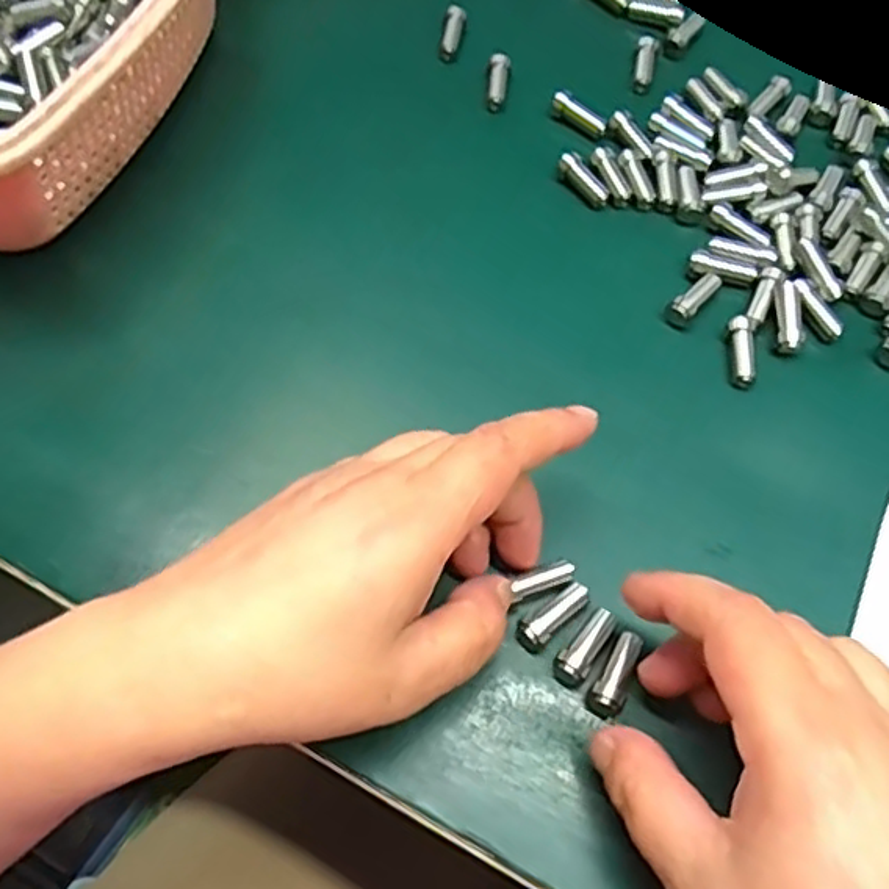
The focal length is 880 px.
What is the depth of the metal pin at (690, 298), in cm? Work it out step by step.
Edges: (716, 274), (669, 324)
Real span ≈ 2.7 cm
Span in the image = sqrt((716 - 669)^2 + (324 - 274)^2) = 69 px
Distance from the camera = focal length * real span / span in the image = 880 * 2.7 / 69 = 34.4 cm
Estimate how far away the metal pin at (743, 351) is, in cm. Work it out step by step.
Edges: (739, 314), (744, 388)
Real span ≈ 2.9 cm
Span in the image = sqrt((744 - 739)^2 + (388 - 314)^2) = 74 px
Distance from the camera = focal length * real span / span in the image = 880 * 2.9 / 74 = 34.5 cm
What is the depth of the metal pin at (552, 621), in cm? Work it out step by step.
Edges: (522, 646), (583, 585)
Real span ≈ 2.8 cm
Span in the image = sqrt((583 - 522)^2 + (646 - 585)^2) = 86 px
Distance from the camera = focal length * real span / span in the image = 880 * 2.8 / 86 = 28.7 cm
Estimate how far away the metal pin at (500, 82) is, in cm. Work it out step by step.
Edges: (501, 53), (494, 112)
Real span ≈ 2.8 cm
Span in the image = sqrt((501 - 494)^2 + (112 - 53)^2) = 59 px
Distance from the camera = focal length * real span / span in the image = 880 * 2.8 / 59 = 41.8 cm
